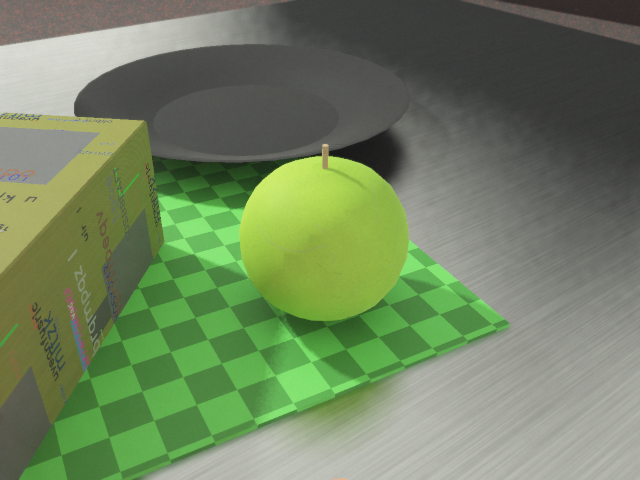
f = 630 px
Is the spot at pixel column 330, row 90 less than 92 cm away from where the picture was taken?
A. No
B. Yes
B. Yes
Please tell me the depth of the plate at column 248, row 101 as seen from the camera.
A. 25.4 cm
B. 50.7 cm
B. 50.7 cm
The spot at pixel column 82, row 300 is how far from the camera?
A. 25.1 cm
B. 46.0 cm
A. 25.1 cm
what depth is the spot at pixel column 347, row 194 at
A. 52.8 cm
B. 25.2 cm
B. 25.2 cm
